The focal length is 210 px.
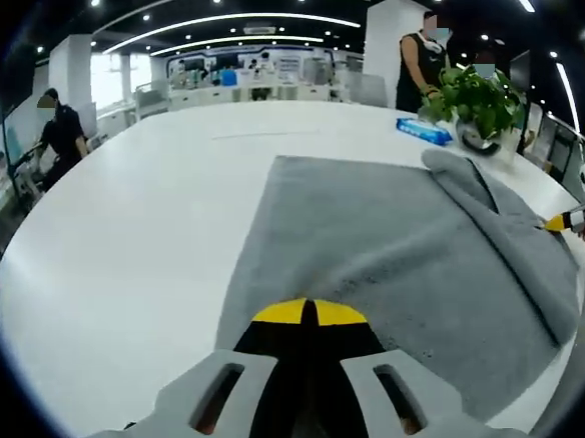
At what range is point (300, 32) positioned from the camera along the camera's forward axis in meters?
4.111

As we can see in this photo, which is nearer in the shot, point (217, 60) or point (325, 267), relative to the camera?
point (325, 267)

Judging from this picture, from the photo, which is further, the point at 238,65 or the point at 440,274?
the point at 238,65

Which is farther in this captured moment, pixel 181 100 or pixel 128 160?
pixel 181 100

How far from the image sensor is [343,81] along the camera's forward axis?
7.686 ft

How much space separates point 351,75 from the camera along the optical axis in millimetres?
1876

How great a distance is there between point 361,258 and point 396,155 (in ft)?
0.942

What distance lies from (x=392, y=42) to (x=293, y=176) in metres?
3.629

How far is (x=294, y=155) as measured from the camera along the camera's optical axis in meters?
0.319

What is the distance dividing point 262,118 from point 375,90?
2.032 metres

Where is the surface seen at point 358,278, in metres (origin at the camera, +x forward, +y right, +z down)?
(0.135, 0.044, 0.040)

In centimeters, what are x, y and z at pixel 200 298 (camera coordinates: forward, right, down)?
(12.6, -6.2, 5.3)

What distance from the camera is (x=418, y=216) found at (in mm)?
191

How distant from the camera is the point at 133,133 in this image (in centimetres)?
53.2

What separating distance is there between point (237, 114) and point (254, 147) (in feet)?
1.141

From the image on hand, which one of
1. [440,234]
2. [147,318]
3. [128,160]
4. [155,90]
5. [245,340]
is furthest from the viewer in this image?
[155,90]

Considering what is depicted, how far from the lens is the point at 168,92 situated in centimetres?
179.2

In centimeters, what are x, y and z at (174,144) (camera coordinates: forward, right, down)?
(38.1, -25.2, -15.5)

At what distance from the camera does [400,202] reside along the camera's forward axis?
0.695 ft

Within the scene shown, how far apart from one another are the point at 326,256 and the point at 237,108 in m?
0.746

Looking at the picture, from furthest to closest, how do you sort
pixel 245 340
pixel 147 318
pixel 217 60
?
pixel 217 60 > pixel 147 318 > pixel 245 340

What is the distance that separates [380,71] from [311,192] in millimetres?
3627

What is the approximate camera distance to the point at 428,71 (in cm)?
102.4
